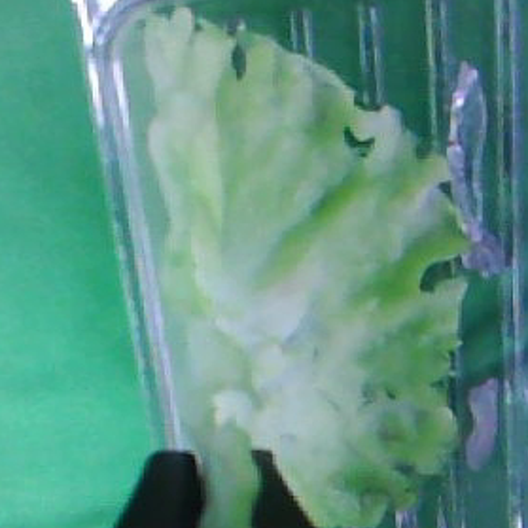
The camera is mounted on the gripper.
Query: distance from camera to the lettuce in centimetres? Number only.
Result: 17.2
Query: Is the width of the lettuce above 3 cm?
Result: Yep
